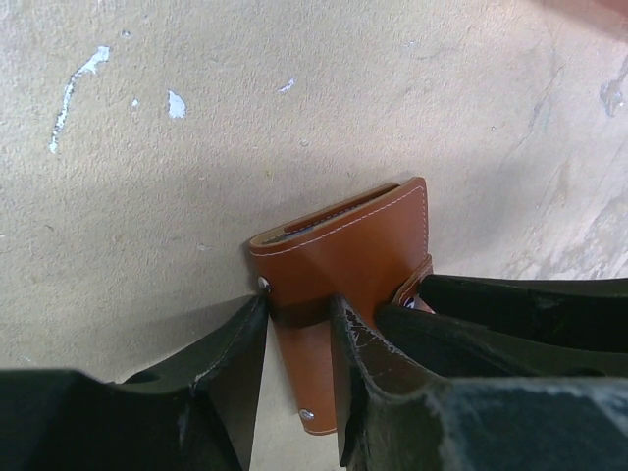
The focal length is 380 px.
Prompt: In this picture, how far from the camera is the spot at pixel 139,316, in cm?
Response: 12.7 centimetres

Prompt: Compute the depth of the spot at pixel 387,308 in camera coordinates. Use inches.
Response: 6.1 inches

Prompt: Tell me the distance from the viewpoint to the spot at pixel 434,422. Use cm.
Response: 3.4 centimetres

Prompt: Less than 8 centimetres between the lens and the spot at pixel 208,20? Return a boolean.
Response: false

